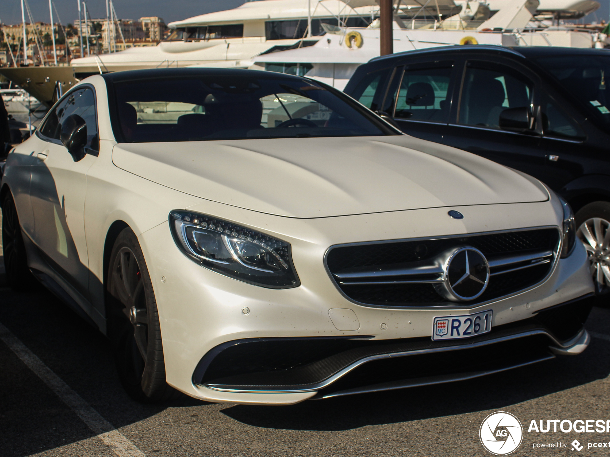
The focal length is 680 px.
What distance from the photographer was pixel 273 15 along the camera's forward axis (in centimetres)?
3283

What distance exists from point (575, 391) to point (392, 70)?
13.3 feet

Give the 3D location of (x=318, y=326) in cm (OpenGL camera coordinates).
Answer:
(5, -37, -254)

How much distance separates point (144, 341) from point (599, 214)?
324 cm

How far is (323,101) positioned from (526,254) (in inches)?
81.9

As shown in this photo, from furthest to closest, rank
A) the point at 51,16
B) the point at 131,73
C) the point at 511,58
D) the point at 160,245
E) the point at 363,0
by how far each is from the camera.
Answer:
the point at 51,16 → the point at 363,0 → the point at 511,58 → the point at 131,73 → the point at 160,245

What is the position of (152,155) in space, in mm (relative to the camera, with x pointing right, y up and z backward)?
(-740, 355, -3294)

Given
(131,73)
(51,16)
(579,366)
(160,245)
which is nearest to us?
(160,245)

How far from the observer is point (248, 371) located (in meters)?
2.65

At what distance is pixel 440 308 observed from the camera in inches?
105

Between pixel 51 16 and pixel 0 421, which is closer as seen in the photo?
pixel 0 421

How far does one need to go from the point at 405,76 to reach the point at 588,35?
1915 cm

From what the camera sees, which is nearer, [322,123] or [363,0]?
[322,123]

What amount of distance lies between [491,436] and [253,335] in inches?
42.2

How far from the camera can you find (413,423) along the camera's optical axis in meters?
2.87

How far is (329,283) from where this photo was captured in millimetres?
2553

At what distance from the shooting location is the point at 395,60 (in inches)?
258

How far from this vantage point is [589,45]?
22.4 m

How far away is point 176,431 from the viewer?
2.81m

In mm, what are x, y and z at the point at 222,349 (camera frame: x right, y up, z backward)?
(-311, -454, -2551)

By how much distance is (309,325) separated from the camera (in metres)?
2.54

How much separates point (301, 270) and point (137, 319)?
2.86 feet

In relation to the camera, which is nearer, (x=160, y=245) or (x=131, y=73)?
(x=160, y=245)
